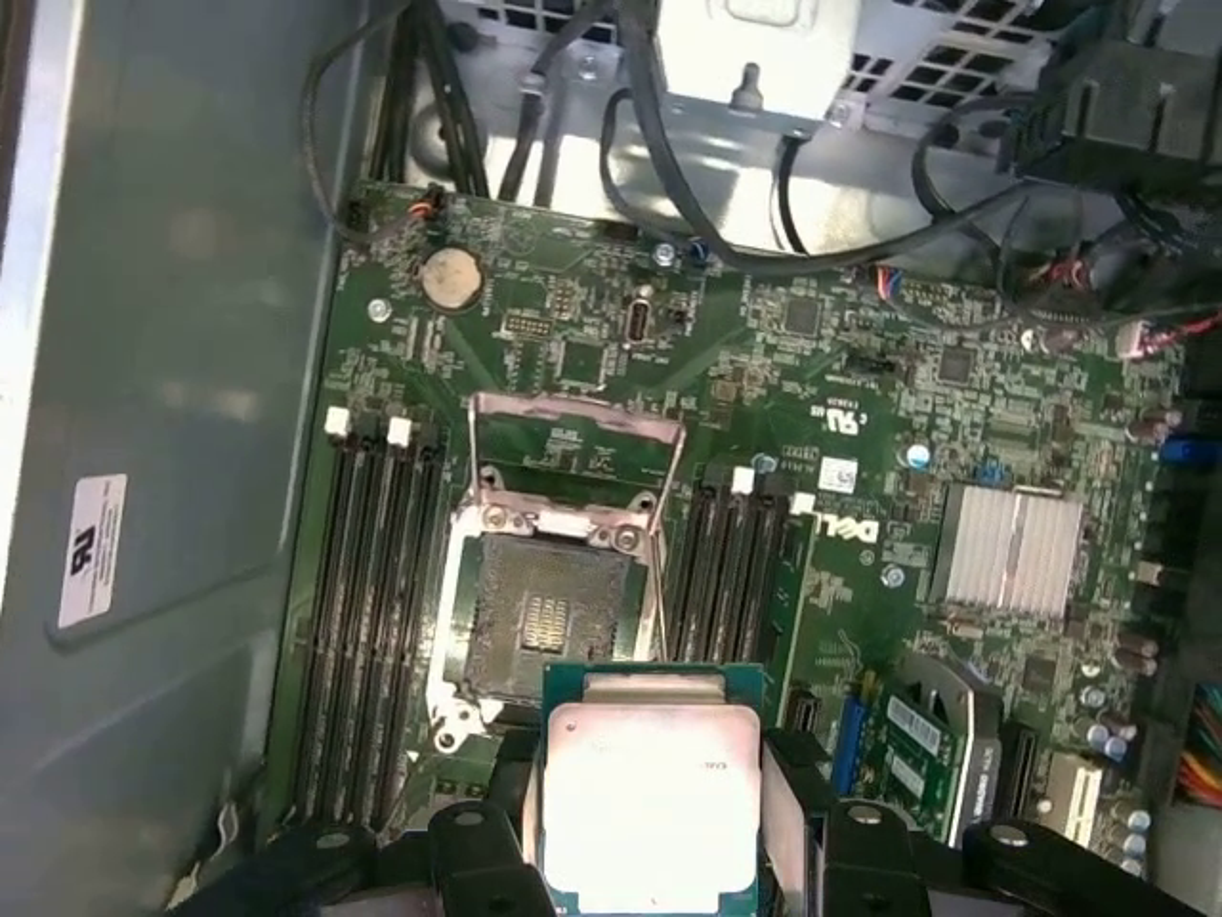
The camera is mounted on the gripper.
The physical width of the silver heatsink comes out to 47 mm.
